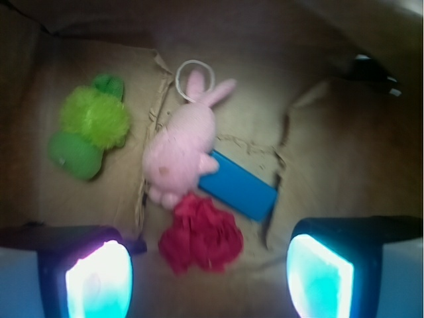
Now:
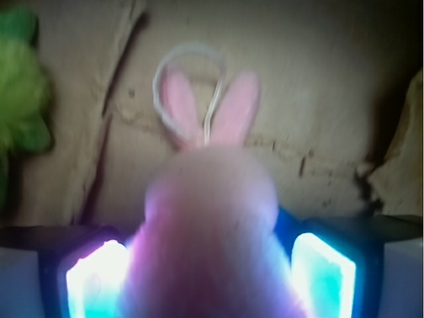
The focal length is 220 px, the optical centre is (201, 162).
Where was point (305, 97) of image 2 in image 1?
[249, 116]
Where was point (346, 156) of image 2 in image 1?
[269, 143]
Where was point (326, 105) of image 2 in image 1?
[259, 119]
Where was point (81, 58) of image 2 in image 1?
[142, 101]
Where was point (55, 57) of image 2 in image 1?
[129, 100]
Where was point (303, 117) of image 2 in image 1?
[248, 126]
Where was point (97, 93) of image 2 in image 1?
[151, 118]
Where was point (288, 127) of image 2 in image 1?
[241, 130]
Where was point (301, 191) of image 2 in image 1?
[248, 160]
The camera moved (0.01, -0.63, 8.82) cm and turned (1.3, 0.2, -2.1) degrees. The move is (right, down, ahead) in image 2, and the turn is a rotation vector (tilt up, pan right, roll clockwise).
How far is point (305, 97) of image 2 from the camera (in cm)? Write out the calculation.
Match in image 1: (249, 116)
Lens distortion: small
Without the rotation = (249, 116) rotated by (-1.3, -0.2, 2.1) degrees = (250, 123)
Disparity in x = 250 − 305 = -55 px
Pixels from centre = 250 − 201 = 49 px
Depth = (focal length × move right − pixels from centre × move ahead) ÷ disparity = (220 × 0.01 − 49 × 8.82) ÷ (-55) = (2.2 − 432.18) ÷ (-55) = -429.98 ÷ (-55) = 7.8 cm
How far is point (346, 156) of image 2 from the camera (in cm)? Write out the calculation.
Match in image 1: (269, 143)
Lens distortion: too large to triangulate
Estimated depth ≈ 7.3 cm
